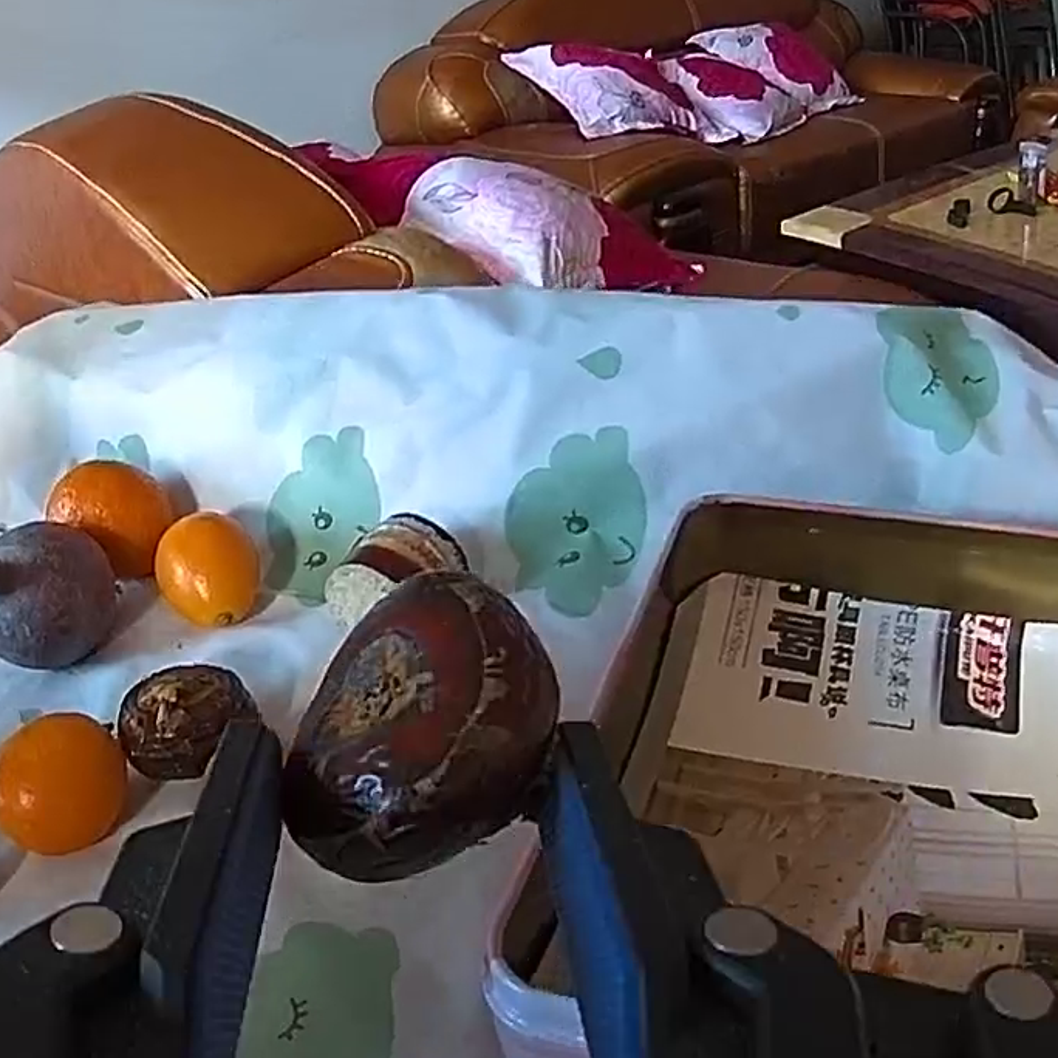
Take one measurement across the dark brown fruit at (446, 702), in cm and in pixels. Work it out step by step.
Actual size: about 4.1 cm
Endpoints: (355, 880), (502, 594)
Size in the image = sqrt((502 - 355)^2 + (880 - 594)^2) = 322 px
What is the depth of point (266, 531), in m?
0.342
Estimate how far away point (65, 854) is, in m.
0.232
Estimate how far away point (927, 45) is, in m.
3.177
